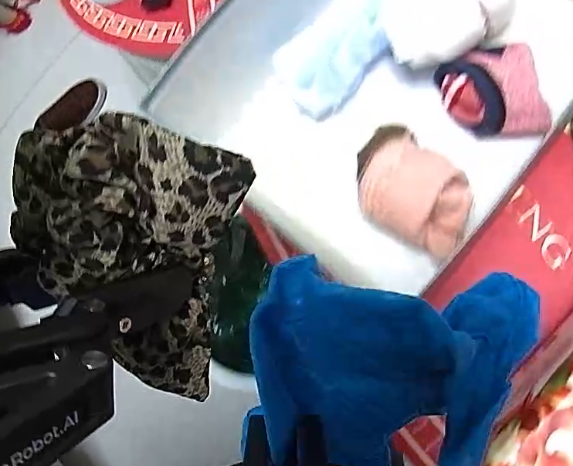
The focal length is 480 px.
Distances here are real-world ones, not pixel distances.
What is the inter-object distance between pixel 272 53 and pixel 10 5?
4.673ft

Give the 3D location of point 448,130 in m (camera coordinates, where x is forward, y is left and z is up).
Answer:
(0.310, -0.110, 0.073)

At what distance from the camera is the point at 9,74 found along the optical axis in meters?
1.178

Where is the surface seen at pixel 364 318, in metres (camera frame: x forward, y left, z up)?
(0.102, -0.017, -0.018)

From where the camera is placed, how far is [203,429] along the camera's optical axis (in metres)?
0.830

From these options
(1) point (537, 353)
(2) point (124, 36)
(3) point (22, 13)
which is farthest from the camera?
(3) point (22, 13)

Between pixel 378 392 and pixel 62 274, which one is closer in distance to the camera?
pixel 378 392

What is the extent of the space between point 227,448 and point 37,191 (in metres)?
0.784

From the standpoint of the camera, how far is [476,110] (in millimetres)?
277

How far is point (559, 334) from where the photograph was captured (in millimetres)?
244

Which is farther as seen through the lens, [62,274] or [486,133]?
[486,133]

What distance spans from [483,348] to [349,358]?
3.2cm

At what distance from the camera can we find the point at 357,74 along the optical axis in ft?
1.044

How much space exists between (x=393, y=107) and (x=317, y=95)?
0.180ft

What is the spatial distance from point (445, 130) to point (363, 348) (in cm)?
24.7

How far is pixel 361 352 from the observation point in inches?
4.09

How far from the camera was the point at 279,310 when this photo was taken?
104 mm

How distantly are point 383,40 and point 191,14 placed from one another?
192mm

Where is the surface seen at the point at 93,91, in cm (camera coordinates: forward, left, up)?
(97.9, 42.8, 33.2)

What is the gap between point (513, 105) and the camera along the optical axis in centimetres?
26.5

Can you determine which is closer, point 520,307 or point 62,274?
point 520,307

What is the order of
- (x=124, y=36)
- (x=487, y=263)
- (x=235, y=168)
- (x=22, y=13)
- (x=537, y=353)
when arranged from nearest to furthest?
(x=235, y=168), (x=537, y=353), (x=487, y=263), (x=124, y=36), (x=22, y=13)

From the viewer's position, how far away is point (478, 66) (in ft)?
0.884
